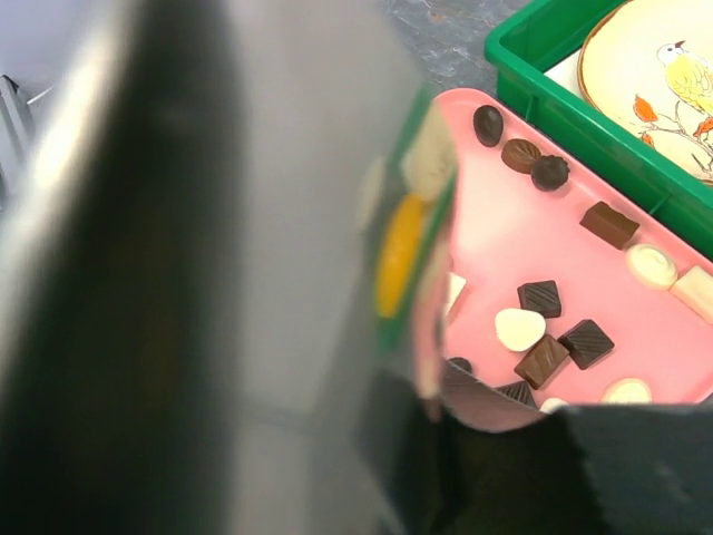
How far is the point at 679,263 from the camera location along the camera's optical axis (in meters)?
0.309

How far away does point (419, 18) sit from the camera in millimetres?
460

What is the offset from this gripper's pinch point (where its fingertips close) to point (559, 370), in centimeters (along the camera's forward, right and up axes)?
(15.2, 14.5, -5.0)

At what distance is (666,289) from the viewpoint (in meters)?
0.307

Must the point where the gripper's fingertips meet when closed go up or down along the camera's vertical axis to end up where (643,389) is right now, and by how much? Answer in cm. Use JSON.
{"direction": "down", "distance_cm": 5.9}

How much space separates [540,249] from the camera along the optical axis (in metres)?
0.339

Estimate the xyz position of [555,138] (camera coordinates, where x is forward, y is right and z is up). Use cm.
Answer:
(36.2, 16.8, 10.9)

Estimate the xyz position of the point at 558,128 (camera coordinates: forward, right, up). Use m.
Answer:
(0.349, 0.165, 0.113)

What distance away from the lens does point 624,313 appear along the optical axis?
1.012 ft

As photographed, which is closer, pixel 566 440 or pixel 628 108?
pixel 566 440

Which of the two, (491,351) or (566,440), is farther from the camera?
(491,351)

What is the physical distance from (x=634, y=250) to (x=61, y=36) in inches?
27.77

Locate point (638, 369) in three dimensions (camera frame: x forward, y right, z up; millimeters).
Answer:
(294, 194, -69)

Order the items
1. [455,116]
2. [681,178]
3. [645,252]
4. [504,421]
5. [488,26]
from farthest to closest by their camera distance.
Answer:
[488,26] > [455,116] > [645,252] > [681,178] > [504,421]

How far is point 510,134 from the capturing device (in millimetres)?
379

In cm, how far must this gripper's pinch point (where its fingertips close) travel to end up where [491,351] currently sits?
20.1

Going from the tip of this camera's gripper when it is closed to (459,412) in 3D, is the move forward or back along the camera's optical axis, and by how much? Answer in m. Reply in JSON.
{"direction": "back", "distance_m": 0.076}

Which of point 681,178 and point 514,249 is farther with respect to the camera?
point 514,249

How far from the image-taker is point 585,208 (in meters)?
0.342

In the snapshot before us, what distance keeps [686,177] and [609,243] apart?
0.067 meters

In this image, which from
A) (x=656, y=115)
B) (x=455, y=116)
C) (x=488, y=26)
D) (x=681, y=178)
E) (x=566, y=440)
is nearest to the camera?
(x=566, y=440)

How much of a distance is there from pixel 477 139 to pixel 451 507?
36.5 centimetres

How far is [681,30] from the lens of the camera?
1.186ft

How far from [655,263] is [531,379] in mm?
122

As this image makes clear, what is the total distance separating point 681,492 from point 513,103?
40.3cm

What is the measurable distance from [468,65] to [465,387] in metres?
0.413

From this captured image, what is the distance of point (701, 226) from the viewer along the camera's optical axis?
293 millimetres
